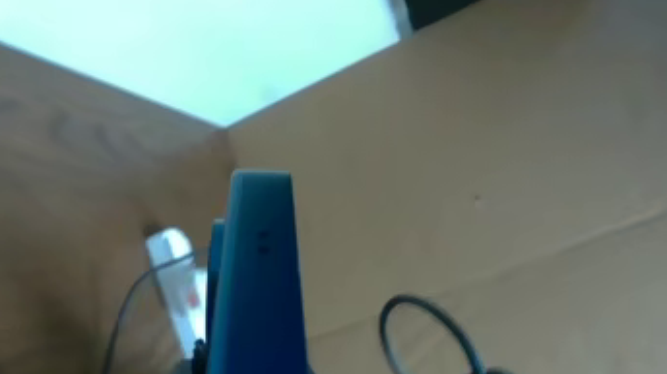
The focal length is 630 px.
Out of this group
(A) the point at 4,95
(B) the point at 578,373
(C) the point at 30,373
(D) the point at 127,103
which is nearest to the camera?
(C) the point at 30,373

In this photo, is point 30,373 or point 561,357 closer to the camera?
point 30,373

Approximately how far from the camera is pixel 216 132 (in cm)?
111.7

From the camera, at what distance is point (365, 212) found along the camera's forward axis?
3.541 feet

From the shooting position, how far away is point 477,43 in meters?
1.042

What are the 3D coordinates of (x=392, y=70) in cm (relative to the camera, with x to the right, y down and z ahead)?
(9.5, -19.6, 107.5)

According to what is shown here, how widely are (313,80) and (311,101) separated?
0.038 meters

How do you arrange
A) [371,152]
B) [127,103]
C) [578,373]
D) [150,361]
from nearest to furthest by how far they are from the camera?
[150,361] < [127,103] < [578,373] < [371,152]

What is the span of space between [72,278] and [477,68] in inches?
28.62

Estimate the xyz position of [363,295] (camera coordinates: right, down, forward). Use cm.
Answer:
(4.6, 18.0, 107.4)

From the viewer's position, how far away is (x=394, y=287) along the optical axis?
106.1 cm

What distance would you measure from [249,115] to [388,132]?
0.842 feet

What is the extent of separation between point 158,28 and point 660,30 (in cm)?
72.8

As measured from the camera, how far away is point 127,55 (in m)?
0.722

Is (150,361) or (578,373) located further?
(578,373)

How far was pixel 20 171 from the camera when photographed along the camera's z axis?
535 mm

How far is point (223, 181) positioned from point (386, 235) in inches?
11.29

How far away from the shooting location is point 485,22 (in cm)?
103.9

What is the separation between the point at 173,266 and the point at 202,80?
1.023 feet

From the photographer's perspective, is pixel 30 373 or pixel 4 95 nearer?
pixel 30 373

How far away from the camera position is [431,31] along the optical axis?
1.062 metres

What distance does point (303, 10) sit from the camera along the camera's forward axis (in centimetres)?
81.2

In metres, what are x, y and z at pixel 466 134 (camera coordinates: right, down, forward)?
(0.206, -0.084, 1.041)
